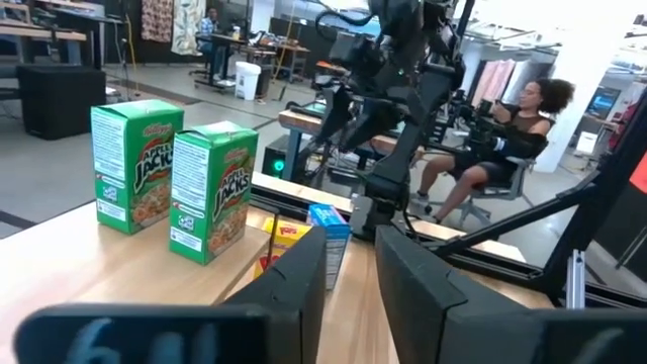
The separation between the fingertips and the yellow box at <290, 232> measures 33.9 cm.
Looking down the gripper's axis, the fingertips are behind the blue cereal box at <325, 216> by 35.8 cm.
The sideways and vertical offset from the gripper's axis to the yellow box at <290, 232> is 5.8 cm to the left and 15.5 cm down.
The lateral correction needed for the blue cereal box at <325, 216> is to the left.
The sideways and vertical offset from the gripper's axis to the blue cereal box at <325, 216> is 1.3 cm to the left and 16.2 cm down.
